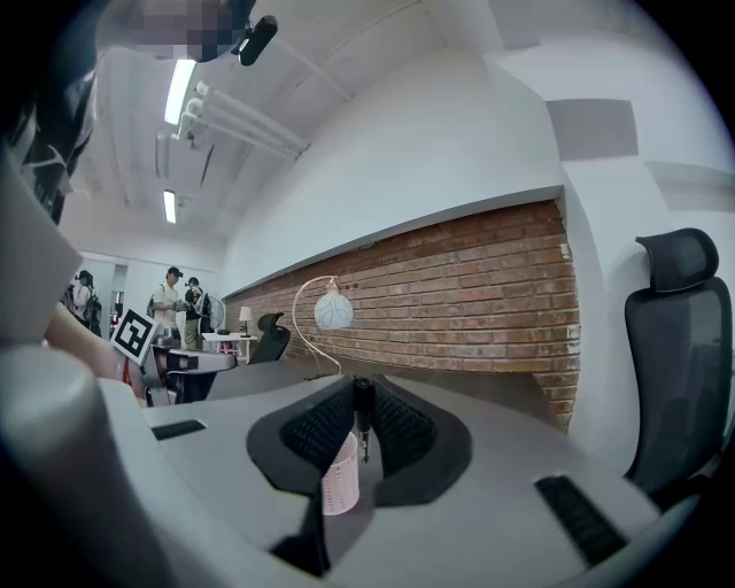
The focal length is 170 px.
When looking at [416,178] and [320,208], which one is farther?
[320,208]

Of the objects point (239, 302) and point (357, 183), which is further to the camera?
point (239, 302)

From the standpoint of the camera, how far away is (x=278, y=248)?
155.2 cm

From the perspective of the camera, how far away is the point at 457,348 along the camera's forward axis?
0.681 metres

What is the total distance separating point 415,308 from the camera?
82.3cm

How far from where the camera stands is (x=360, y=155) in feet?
3.290

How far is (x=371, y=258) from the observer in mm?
1023

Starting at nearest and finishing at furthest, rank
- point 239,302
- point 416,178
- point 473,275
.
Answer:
point 473,275, point 416,178, point 239,302

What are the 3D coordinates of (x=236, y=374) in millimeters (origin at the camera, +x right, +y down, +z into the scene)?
(-587, 377, 617)

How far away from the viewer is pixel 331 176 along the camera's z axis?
1.169 metres

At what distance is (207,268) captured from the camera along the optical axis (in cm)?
352.5

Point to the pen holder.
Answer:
(341, 479)

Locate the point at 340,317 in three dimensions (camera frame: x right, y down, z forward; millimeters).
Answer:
(-88, 87, 545)

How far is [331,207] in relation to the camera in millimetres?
1107

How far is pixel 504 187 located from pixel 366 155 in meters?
0.853

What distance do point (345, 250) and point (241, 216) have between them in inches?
140.72

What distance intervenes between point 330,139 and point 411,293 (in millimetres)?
1590

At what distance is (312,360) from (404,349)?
0.549 metres
